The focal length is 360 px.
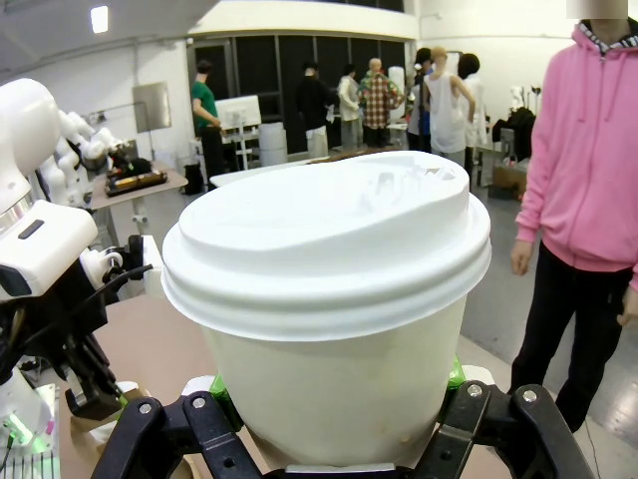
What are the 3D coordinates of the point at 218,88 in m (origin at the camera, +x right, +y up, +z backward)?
(-1.734, 2.739, -5.706)

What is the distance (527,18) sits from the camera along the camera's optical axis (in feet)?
14.938

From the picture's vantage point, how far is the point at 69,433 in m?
0.468

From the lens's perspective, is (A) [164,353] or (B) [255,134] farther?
(B) [255,134]

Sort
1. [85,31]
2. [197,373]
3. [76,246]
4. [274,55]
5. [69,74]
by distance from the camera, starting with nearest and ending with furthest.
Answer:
[76,246] → [197,373] → [85,31] → [69,74] → [274,55]

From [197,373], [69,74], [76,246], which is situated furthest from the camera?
[69,74]

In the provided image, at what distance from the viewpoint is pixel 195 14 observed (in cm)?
403.0

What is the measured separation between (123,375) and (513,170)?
15.366 feet

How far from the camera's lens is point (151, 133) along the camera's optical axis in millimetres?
5509

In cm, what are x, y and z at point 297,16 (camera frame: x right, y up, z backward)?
(-39.3, 417.6, -566.0)

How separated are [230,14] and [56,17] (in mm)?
3292

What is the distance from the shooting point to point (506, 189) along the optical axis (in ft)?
13.918

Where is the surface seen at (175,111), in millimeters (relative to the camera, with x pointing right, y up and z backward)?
(-2449, 2319, -5586)

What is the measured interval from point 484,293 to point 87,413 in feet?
7.963

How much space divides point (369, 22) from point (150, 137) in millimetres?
4716

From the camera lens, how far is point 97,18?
3054mm

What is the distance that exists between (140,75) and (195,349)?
6.007m

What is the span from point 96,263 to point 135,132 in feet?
20.423

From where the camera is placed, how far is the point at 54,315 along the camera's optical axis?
203mm

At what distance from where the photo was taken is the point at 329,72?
6.383 meters

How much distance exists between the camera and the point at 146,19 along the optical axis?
12.399 feet

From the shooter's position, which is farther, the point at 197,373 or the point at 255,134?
the point at 255,134

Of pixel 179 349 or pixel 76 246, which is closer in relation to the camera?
pixel 76 246
